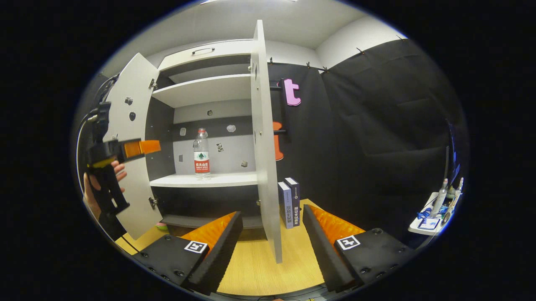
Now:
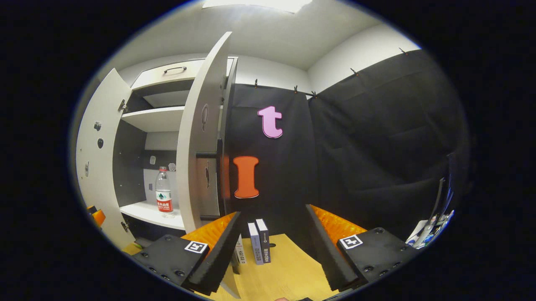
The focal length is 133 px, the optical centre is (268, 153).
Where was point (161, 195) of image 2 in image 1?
[201, 155]
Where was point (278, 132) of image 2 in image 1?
[297, 101]
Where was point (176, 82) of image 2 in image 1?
[205, 60]
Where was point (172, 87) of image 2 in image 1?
[199, 65]
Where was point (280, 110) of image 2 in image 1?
[297, 82]
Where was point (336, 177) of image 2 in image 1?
[352, 141]
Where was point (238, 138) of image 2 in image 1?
hidden
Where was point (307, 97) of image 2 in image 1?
[319, 71]
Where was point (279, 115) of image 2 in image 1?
[297, 86]
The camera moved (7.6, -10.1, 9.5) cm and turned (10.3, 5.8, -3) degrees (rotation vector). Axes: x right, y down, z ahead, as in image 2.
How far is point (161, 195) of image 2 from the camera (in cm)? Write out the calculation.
Same point in image 1: (201, 155)
Lens distortion: too large to triangulate
Depth by eye ≈ 35.0 cm
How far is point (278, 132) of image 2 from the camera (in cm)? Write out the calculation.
Same point in image 1: (297, 101)
Lens distortion: too large to triangulate
Depth by eye ≈ 97.8 cm
